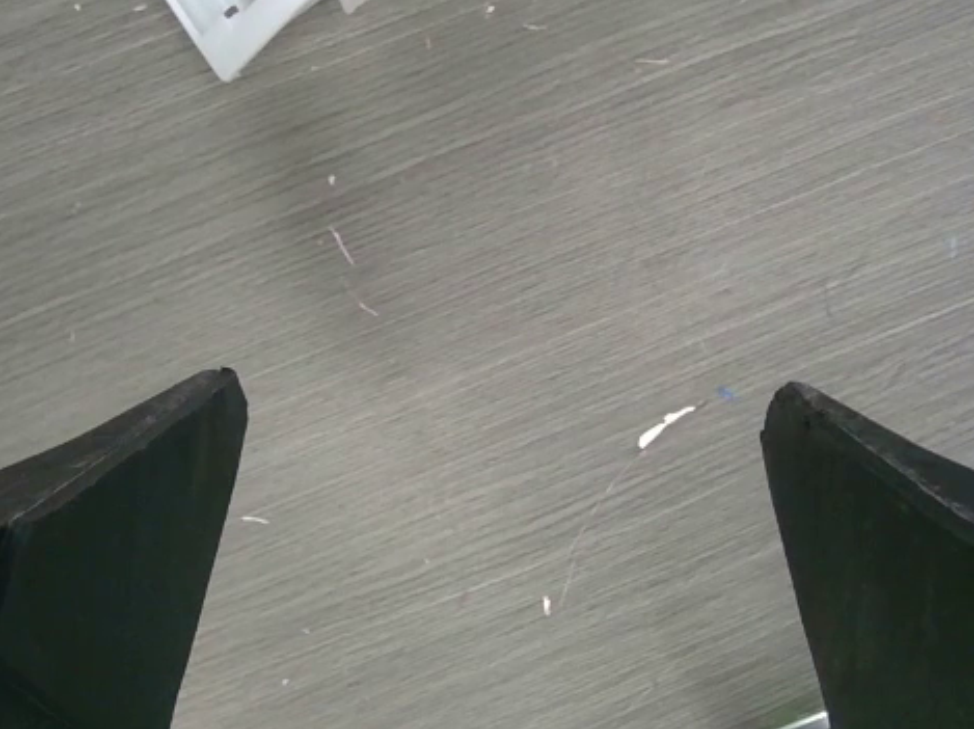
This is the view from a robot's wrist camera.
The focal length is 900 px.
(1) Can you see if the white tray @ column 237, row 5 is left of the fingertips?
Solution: yes
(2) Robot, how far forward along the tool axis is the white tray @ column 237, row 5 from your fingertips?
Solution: 0.171 m
